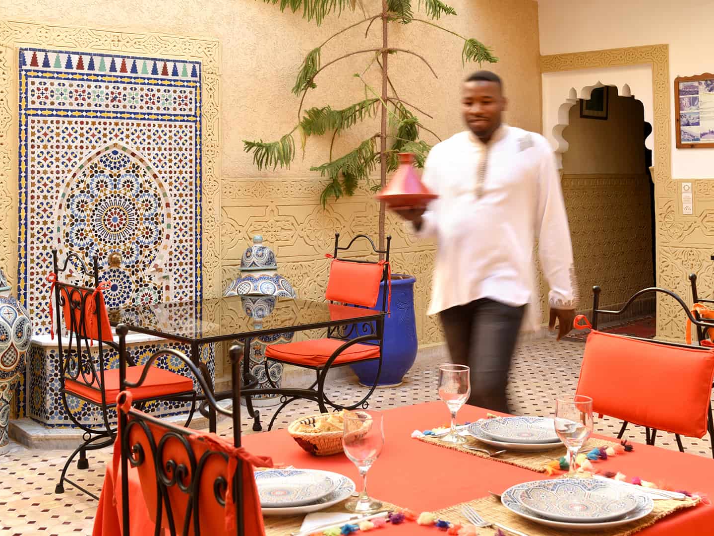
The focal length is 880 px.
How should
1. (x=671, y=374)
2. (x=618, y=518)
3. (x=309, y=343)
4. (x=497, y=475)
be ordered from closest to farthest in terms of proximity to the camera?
(x=618, y=518)
(x=497, y=475)
(x=671, y=374)
(x=309, y=343)

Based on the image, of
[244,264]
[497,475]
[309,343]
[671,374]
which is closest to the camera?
[497,475]

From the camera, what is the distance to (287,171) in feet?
21.1

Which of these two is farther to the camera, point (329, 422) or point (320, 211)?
point (320, 211)

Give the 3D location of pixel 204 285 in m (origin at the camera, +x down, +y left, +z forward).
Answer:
(0.12, 1.05, 6.03)

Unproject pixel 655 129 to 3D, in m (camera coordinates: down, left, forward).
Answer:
(-1.20, -2.59, 7.57)

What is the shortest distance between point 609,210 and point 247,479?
8413 millimetres

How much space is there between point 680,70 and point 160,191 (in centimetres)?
449

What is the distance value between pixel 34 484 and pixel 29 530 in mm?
651

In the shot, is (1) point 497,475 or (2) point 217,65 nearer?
(1) point 497,475

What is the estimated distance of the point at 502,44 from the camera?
8068mm

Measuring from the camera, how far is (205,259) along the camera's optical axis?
19.7 ft

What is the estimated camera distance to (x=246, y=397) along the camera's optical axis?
5189mm

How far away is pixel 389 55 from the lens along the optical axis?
23.1 ft

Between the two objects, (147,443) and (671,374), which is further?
(671,374)

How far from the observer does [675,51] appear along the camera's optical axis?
741 cm

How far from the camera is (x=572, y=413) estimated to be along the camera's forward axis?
1.76 m

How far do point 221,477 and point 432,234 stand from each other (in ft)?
6.21

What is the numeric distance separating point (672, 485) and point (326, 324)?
101 inches

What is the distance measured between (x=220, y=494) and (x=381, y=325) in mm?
3376

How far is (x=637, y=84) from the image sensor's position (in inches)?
306

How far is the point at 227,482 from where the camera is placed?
139 cm

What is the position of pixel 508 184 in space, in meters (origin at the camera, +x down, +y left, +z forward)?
(-0.29, -0.53, 3.04)
